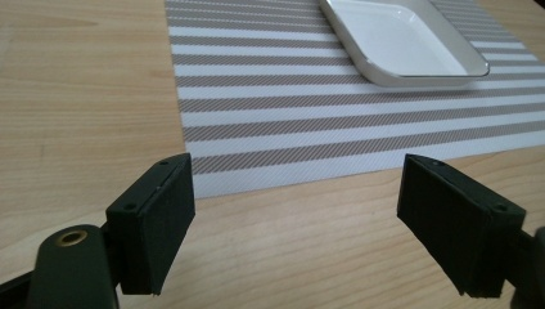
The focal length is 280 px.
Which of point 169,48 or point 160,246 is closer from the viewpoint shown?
point 160,246

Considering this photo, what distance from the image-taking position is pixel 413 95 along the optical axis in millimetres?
253

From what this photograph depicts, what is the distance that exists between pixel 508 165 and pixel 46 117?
33.7 centimetres

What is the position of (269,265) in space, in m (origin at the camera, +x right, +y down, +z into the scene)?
(-0.002, 0.057, 0.143)

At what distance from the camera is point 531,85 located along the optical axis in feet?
1.051

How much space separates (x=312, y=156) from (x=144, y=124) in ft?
0.355

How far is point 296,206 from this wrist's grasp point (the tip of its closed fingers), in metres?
0.056

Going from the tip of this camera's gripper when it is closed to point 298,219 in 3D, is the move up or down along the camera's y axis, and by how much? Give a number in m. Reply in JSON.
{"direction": "down", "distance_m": 0.030}

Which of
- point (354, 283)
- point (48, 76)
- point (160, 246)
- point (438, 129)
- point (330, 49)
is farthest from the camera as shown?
point (330, 49)

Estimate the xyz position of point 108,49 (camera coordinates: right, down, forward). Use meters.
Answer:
(-0.114, -0.073, 0.193)

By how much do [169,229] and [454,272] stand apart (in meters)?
0.078

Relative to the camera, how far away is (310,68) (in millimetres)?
236

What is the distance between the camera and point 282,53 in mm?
238

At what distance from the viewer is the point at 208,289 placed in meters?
0.131

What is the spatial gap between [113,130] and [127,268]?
11.9 cm

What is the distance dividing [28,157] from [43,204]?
0.028 metres

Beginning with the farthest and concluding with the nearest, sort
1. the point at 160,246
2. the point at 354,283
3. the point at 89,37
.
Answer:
the point at 89,37 → the point at 354,283 → the point at 160,246

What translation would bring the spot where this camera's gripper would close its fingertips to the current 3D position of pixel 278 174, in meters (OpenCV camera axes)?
(-0.006, 0.005, 0.059)

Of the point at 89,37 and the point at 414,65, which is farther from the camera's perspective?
the point at 414,65

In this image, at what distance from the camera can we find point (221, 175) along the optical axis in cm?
16.3

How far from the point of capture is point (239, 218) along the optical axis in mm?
153

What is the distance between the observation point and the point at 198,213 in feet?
0.487

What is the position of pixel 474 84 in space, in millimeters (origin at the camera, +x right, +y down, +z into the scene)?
(213, -74, 291)

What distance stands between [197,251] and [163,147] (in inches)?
2.52

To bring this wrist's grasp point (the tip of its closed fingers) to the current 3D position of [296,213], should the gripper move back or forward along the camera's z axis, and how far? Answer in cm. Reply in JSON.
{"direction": "forward", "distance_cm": 4.9}

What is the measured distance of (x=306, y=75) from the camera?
0.231 meters

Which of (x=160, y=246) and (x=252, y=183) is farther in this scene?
(x=252, y=183)
